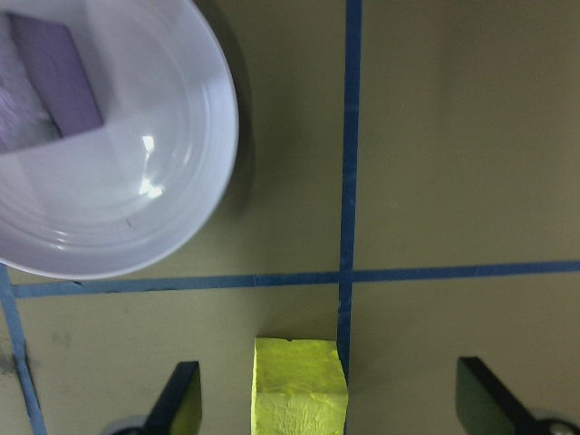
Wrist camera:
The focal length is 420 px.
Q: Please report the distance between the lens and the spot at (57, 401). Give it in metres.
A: About 0.322 metres.
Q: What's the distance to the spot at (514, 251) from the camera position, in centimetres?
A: 30.8 centimetres or so.
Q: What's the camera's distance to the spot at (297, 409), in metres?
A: Close to 0.266 metres.
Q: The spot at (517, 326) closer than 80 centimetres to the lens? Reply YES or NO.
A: YES.
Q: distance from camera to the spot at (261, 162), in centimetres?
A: I'd say 27.6 centimetres.
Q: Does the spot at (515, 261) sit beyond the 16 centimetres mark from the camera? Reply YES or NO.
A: YES.
